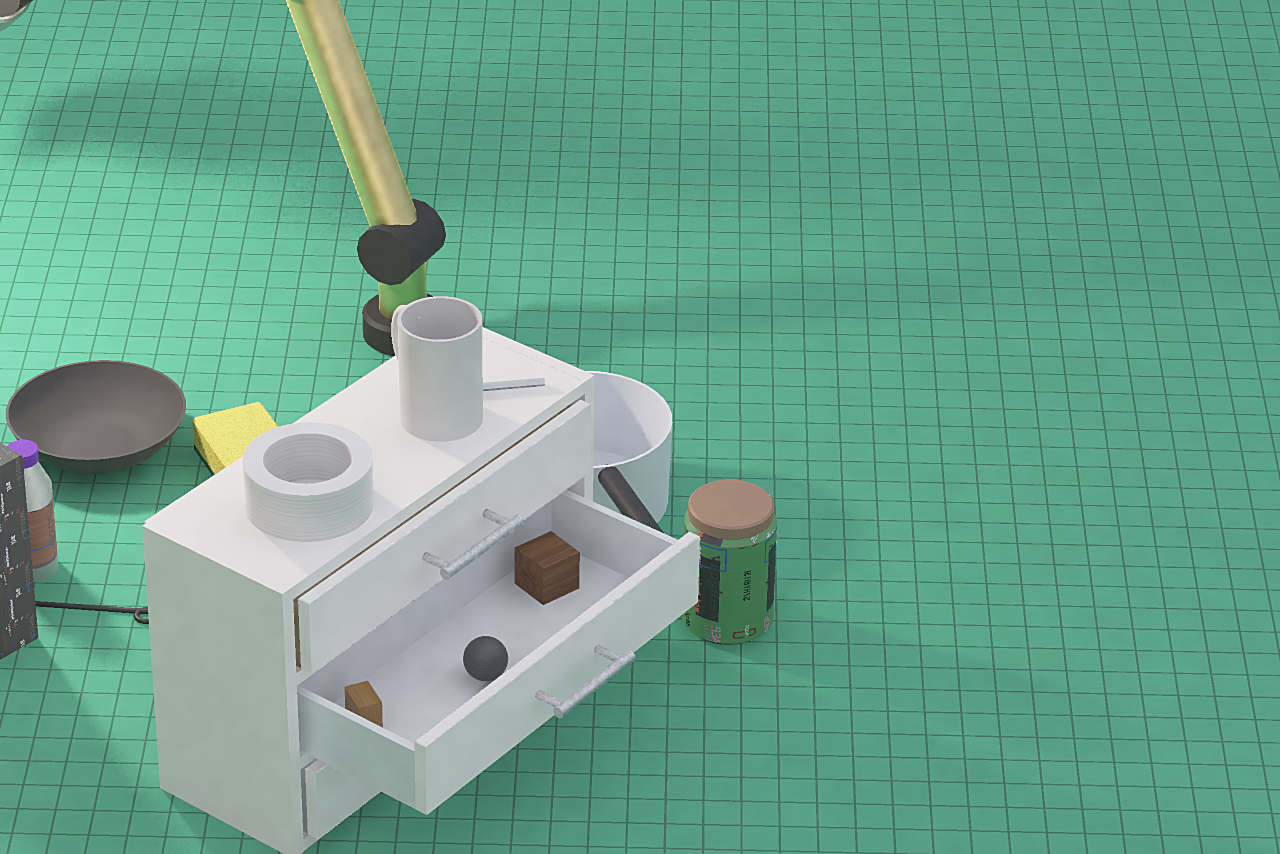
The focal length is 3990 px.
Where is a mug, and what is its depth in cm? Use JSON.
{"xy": [439, 367], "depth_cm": 346.1}
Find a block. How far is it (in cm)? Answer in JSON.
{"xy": [547, 568], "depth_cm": 358.6}
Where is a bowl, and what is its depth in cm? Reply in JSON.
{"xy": [97, 414], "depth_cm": 403.1}
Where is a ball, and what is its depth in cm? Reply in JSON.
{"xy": [485, 658], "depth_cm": 348.7}
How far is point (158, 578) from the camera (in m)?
3.412
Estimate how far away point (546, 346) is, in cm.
416.1
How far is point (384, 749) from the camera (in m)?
3.359
